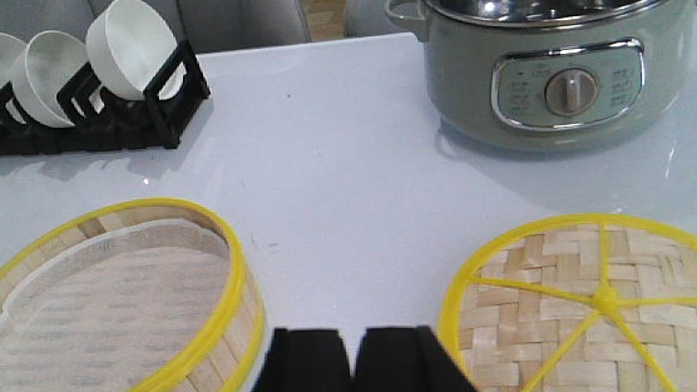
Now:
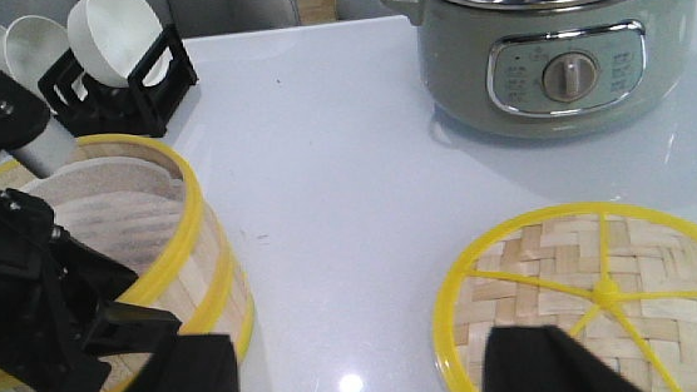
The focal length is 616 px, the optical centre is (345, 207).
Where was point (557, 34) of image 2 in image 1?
[559, 51]
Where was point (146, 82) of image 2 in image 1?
[160, 95]
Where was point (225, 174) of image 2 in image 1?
[236, 185]
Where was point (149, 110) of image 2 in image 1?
[164, 123]
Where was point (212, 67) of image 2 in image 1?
[224, 81]
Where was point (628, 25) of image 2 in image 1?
[627, 43]
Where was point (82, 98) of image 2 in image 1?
[98, 110]
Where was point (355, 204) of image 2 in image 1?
[363, 214]
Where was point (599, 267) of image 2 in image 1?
[599, 274]
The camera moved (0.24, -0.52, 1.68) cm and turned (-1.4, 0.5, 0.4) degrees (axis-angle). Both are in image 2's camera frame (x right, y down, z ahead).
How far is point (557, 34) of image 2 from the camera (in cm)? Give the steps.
Match in image 1: (559, 51)
Lens distortion: small
Corrected for the turn = (559, 51) rotated by (1.4, -0.5, -0.4) degrees = (553, 34)
Parallax in x = 553 - 557 = -4 px, too small to triangulate
Depth ~ 47.0 cm
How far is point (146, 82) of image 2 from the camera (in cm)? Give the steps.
Match in image 1: (160, 95)
Lens distortion: small
Corrected for the turn = (160, 95) rotated by (1.4, -0.5, -0.4) degrees = (152, 80)
Parallax in x = 152 - 146 = 6 px, too small to triangulate
Depth ~ 69.3 cm
